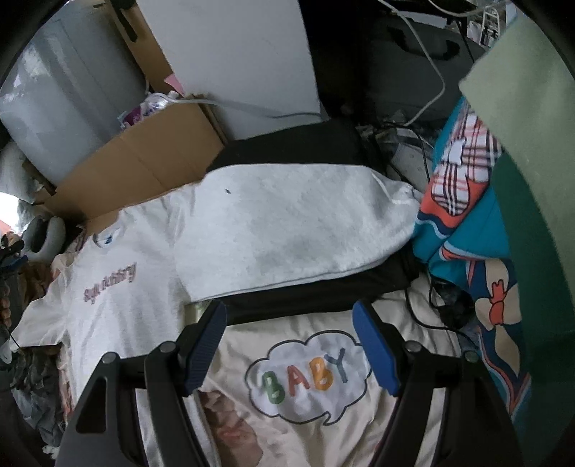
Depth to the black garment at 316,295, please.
10.5 inches
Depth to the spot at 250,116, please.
14.7 inches
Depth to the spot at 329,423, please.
9.1 inches
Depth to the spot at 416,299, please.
11.2 inches
